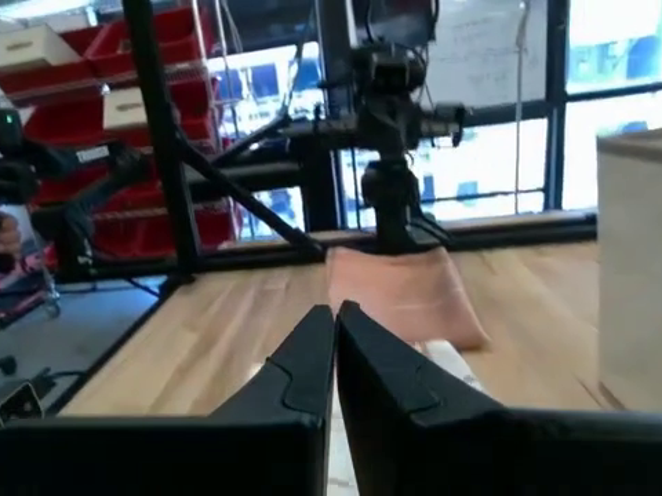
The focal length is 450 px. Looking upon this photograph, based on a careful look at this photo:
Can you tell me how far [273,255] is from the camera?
2.572 ft

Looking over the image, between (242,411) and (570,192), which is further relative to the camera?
(570,192)

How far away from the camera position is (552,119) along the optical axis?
3165 millimetres

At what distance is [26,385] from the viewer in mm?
393

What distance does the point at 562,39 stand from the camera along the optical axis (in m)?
2.979

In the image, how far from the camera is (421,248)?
760 mm

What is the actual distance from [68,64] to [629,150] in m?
2.947

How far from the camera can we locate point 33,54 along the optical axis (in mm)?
2439

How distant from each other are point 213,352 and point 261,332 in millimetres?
65

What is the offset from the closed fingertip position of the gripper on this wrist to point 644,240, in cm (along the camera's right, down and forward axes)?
(19.8, -2.4, 19.0)

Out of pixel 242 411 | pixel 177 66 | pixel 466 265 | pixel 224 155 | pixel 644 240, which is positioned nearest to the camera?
pixel 242 411

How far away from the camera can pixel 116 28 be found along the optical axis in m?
2.471

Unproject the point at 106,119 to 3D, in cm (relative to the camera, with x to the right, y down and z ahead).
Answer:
(-123.2, -70.9, 235.1)

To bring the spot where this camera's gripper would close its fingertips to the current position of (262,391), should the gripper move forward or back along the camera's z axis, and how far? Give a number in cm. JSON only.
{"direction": "back", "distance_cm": 4.7}

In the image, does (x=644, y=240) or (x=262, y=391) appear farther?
(x=644, y=240)

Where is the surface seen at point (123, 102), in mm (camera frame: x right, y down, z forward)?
(-1150, -806, 2377)

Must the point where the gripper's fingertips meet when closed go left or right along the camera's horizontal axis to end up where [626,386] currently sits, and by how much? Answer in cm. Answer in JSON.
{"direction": "right", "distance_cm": 22.1}

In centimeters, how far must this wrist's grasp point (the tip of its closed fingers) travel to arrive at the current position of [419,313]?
46.0

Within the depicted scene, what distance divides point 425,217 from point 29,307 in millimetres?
2769

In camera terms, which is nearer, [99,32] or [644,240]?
[644,240]

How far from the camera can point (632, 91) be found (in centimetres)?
312.1

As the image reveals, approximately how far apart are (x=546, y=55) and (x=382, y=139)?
3042 millimetres

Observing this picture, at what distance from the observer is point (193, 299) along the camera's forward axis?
0.668 meters

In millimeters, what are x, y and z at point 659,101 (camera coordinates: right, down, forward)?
(2175, -975, 3140)

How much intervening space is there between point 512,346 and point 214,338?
33.7cm

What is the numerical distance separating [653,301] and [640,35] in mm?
3492

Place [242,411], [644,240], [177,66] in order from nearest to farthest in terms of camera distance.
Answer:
[242,411]
[644,240]
[177,66]
